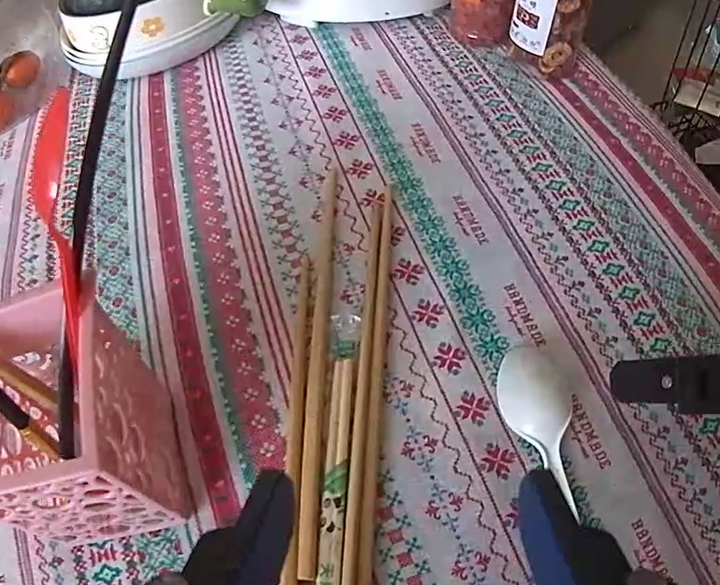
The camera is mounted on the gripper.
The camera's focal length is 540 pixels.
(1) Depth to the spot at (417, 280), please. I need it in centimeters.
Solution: 29.1 centimeters from the camera.
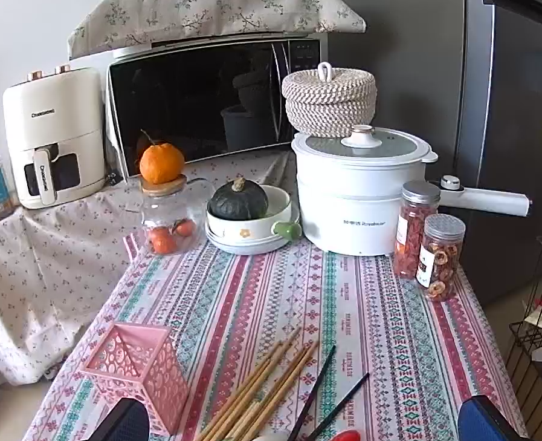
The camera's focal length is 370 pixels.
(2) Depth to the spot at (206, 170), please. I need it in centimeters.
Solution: 82.7 centimeters from the camera.
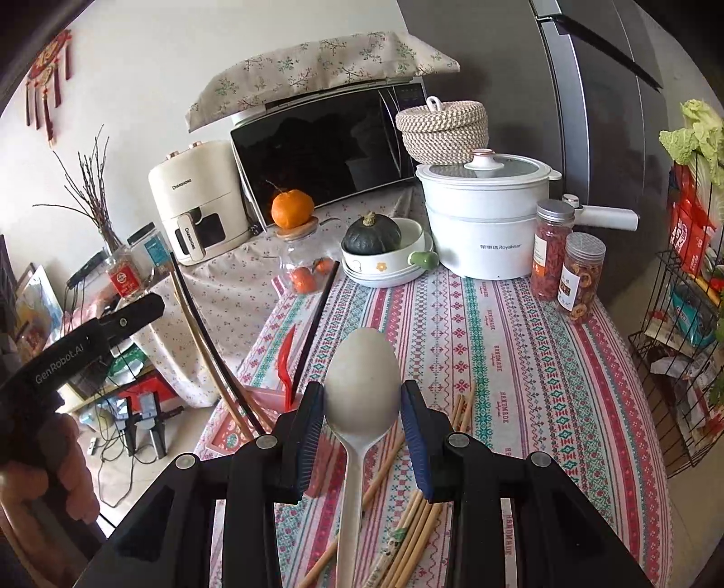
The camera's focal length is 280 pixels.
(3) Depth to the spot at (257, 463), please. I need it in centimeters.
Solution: 6.6 centimeters from the camera.
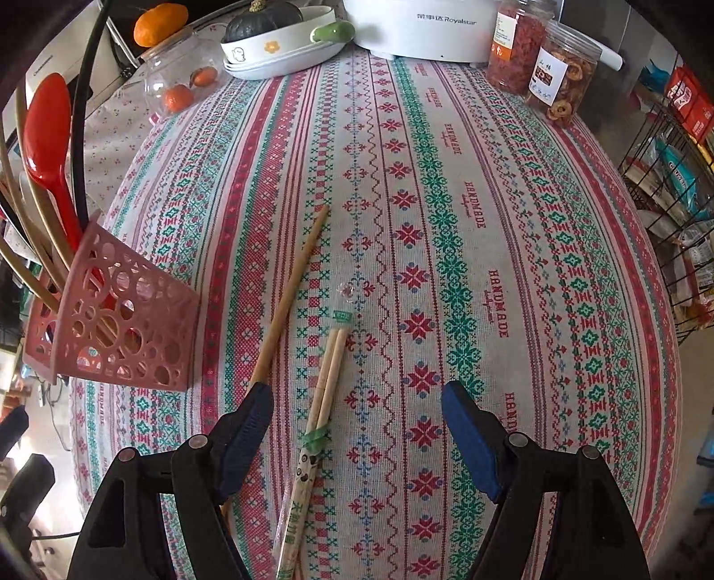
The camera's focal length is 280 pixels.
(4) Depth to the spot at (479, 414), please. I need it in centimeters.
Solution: 8.7 centimeters from the camera.
